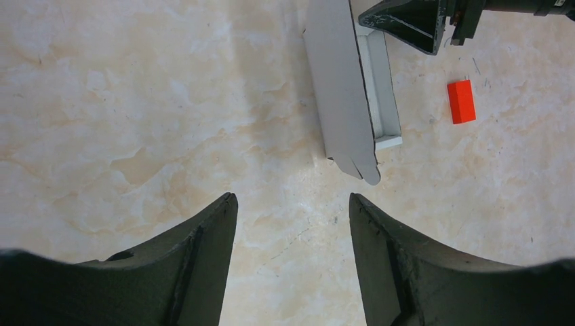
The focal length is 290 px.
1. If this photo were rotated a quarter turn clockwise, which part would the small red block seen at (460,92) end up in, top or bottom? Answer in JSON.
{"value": "bottom"}
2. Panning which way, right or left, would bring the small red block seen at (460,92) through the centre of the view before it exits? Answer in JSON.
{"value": "right"}
